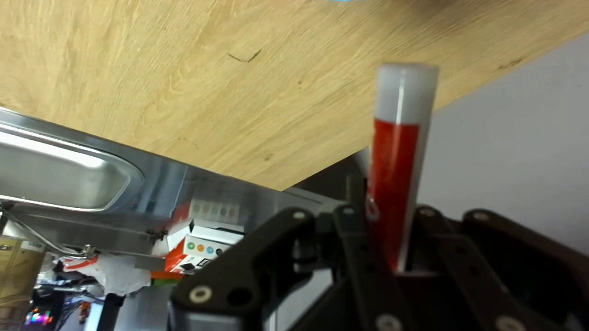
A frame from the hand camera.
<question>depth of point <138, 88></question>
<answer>0.432 m</answer>
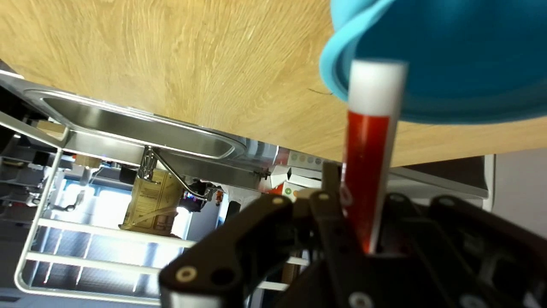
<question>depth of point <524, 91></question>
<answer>0.129 m</answer>
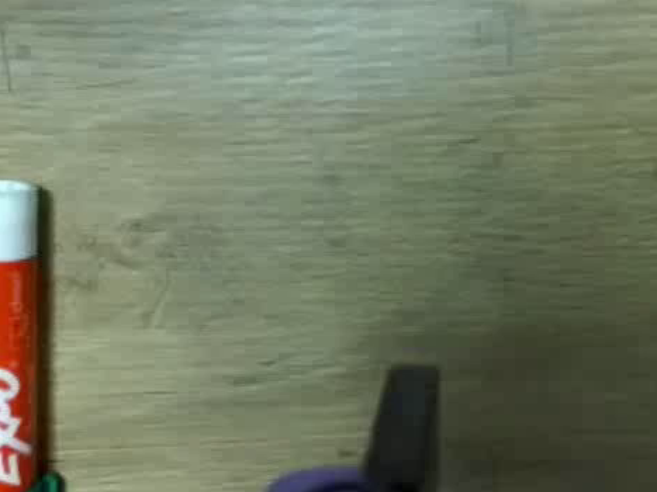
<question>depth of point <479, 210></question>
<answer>0.276 m</answer>
